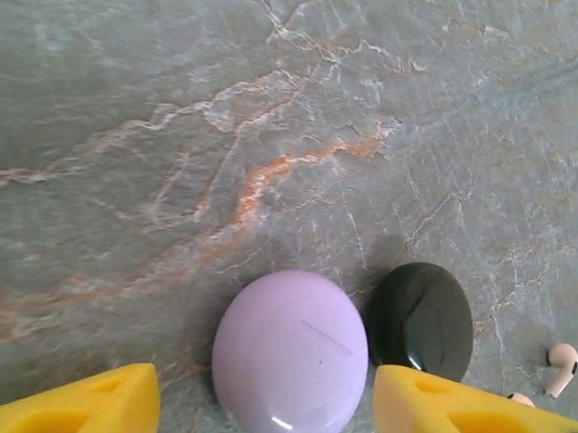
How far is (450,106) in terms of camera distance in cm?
22.5

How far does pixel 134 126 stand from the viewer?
0.112m

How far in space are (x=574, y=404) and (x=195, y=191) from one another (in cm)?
28.0

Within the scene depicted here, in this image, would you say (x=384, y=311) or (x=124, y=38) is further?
(x=384, y=311)

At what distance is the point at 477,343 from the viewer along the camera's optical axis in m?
0.208

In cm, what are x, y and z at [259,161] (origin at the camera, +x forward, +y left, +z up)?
(13.8, 1.0, 1.8)

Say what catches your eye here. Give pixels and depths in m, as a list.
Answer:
- black disc [421, 320]: 0.149 m

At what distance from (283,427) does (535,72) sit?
309mm

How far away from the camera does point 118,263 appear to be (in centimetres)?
10.4

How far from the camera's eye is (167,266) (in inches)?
4.42

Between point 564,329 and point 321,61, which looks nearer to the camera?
point 321,61

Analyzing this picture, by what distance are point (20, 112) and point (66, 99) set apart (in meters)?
0.011

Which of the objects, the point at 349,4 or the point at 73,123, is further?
the point at 349,4

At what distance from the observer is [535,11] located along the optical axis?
33.0 centimetres

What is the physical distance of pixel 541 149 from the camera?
0.976 feet

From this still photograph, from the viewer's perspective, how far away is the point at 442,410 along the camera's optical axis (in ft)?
0.224

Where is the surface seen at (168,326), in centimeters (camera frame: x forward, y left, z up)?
(11.0, 3.2, -2.9)

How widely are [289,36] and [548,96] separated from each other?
0.251m
